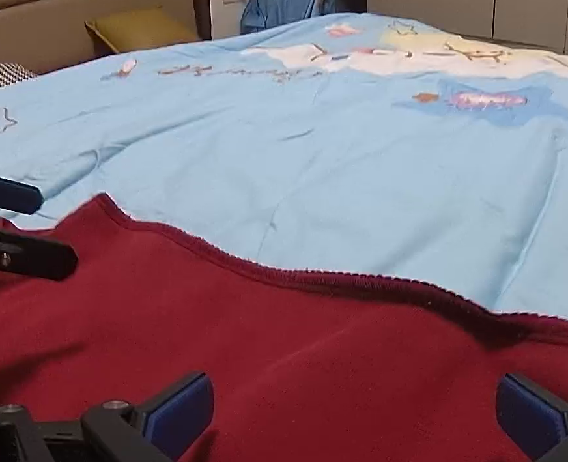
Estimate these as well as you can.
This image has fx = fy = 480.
Operator: Checking: how far is the surface at (x=495, y=17) from my camera right now?
Robot: 2.38 metres
Operator: How far from the camera would you say the dark red garment near (x=285, y=332) is?
Robot: 0.23 metres
Operator: Could you estimate how far the light blue bedspread near (x=546, y=188) is from the camera?
Robot: 0.37 metres
Operator: Determine the distance from the light blue bedspread near (x=546, y=188) to the dark red garment near (x=285, y=332).
Robot: 0.28 metres
Operator: Which has more distance from the camera: the surface at (x=504, y=206) or the yellow pillow near (x=142, y=28)?
Robot: The yellow pillow near (x=142, y=28)
